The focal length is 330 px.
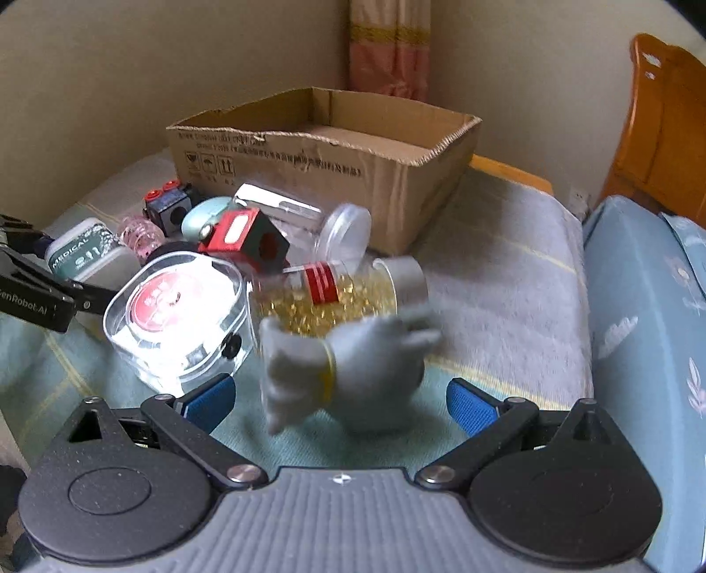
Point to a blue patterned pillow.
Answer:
[649,308]

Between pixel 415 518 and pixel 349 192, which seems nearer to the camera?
pixel 415 518

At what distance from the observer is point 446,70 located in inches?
35.97

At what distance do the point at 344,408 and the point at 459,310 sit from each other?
11.7 cm

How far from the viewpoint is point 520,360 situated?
18.0cm

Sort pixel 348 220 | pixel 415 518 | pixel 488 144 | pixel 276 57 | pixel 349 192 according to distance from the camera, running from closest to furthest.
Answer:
1. pixel 415 518
2. pixel 348 220
3. pixel 349 192
4. pixel 276 57
5. pixel 488 144

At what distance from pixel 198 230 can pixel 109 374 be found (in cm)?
12.7

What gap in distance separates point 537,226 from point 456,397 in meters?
0.261

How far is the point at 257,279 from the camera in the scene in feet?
0.544

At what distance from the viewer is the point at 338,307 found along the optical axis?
15.5cm

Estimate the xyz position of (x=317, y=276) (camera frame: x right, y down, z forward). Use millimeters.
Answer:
(-12, -12, 158)

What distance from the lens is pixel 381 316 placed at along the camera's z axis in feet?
0.433

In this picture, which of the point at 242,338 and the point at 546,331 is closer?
the point at 242,338

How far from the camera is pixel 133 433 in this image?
7.6 centimetres

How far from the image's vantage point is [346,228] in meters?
0.185

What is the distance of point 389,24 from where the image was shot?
25.25 inches

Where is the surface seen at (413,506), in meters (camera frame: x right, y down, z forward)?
(0.012, 0.035, 0.048)

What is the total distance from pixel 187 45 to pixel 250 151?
1.407 feet

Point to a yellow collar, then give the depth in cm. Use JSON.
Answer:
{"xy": [328, 379], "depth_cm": 11.8}
